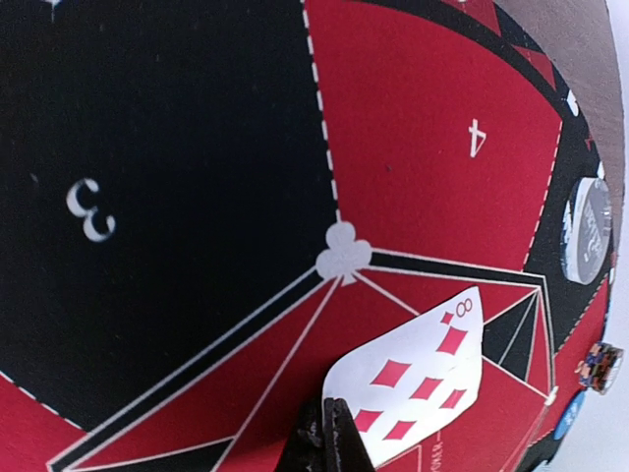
The distance between the camera and pixel (200, 325) comes out to 7.6 centimetres.
As far as I can tell, pixel (387, 176) is 9.1 centimetres from the camera.
The straight-line distance between pixel (300, 444) and pixel (274, 309) is 3.5 centimetres.
Pixel (68, 228) has a depth from the camera of 6.0 centimetres.
The distance separating pixel (68, 228) and pixel (562, 422) is roughly 33.3 centimetres.
Measured from the camera, pixel (287, 41) is 7.3 centimetres away.
In camera coordinates, pixel (300, 444) has a depth of 6.6 centimetres.
